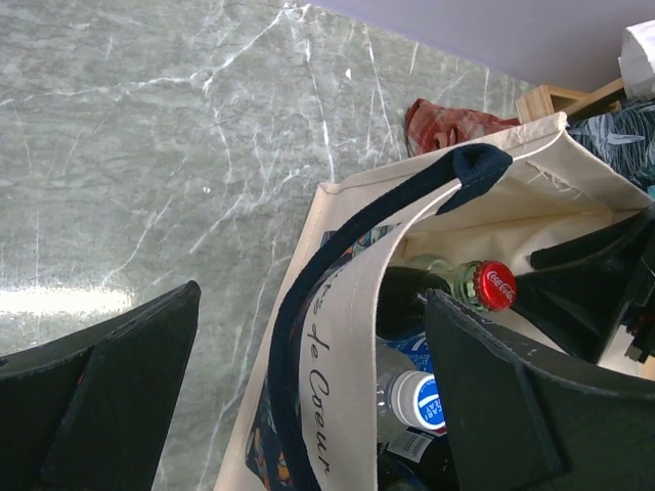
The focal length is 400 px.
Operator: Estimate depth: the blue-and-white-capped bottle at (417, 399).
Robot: 8.6in
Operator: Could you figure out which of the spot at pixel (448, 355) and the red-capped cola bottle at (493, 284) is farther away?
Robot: the red-capped cola bottle at (493, 284)
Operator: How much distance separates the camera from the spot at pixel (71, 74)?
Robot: 14.4in
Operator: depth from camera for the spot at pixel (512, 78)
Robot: 27.1in
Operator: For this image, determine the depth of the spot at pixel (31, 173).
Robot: 13.2in
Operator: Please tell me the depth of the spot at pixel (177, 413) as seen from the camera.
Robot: 13.8in
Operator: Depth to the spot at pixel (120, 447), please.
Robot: 3.7in
